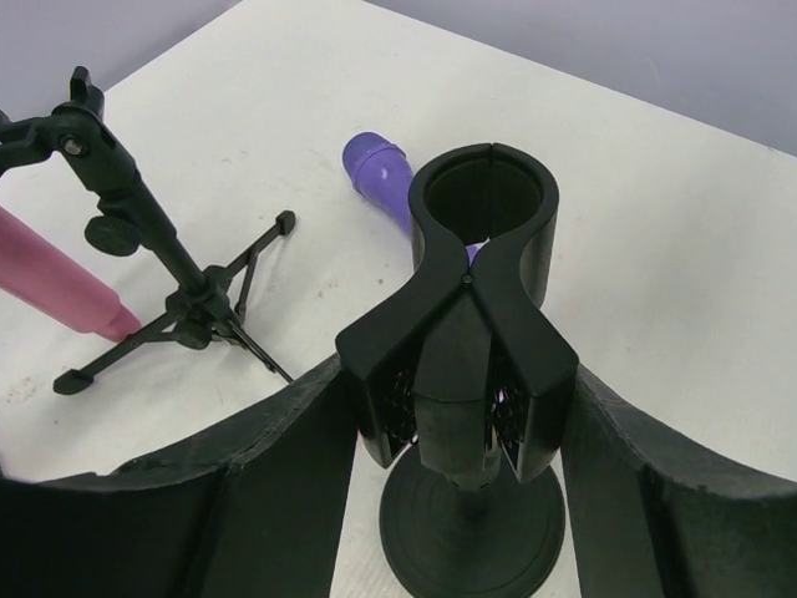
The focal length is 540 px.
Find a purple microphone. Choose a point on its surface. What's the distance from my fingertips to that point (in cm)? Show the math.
Where the fingertips would meet: pixel (459, 367), depth ≈ 14.9 cm
Purple microphone: pixel (380, 171), depth ≈ 42.2 cm
Ahead = object depth - fingertip depth = 42.2 - 14.9 = 27.3 cm
Right of the fingertips ≈ -7.1 cm
Down from the fingertips ≈ -12.2 cm
Distance = sqrt(ahead^2 + right^2 + down^2) = sqrt(27.3^2 + (-7.1)^2 + (-12.2)^2) = 30.7 cm
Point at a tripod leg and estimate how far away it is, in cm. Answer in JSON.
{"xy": [75, 380], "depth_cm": 34.9}
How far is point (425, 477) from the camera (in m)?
0.326
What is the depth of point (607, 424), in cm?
9.4
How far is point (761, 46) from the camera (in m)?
0.494
